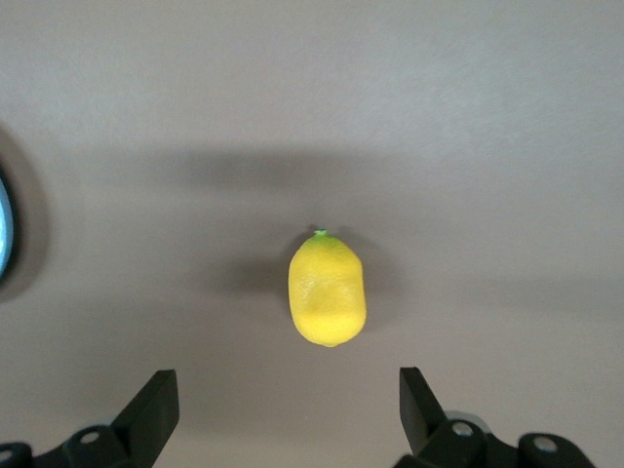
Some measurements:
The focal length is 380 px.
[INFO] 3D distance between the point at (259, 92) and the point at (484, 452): 272 mm
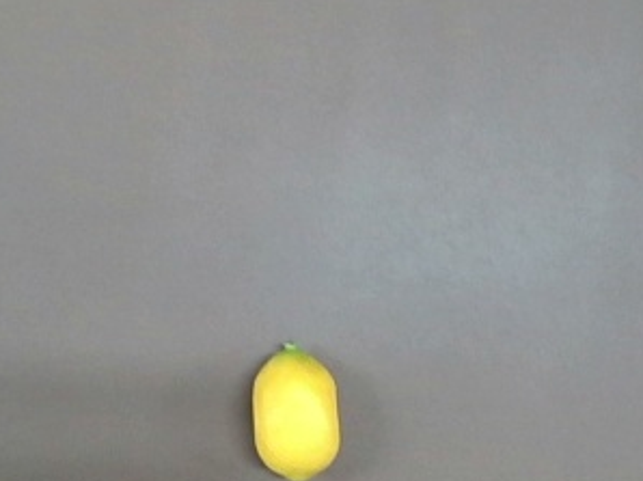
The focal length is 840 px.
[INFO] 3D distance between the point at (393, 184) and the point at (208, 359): 184 mm
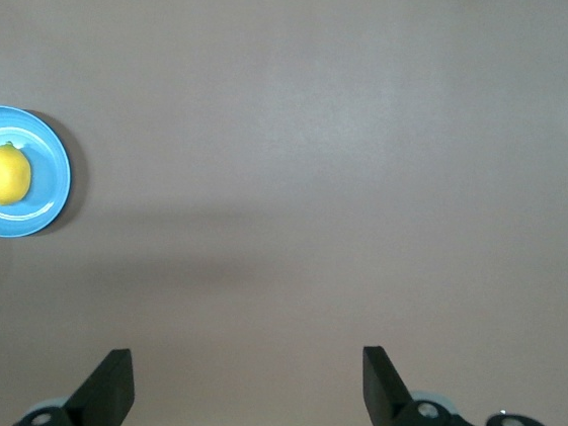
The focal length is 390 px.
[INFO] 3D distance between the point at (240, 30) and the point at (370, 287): 451 mm
